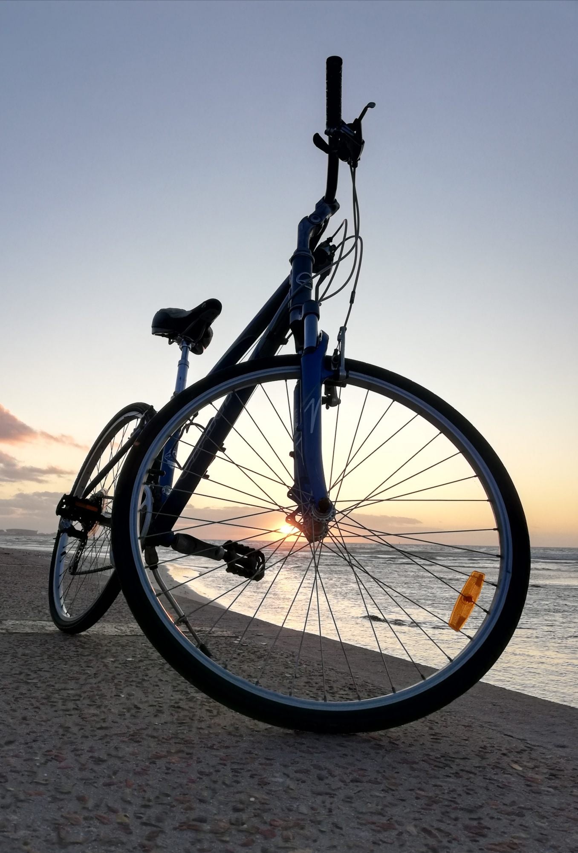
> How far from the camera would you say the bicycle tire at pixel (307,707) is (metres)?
approximately 1.30 m
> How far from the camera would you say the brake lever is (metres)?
approximately 1.63 m
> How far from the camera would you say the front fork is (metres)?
approximately 1.49 m
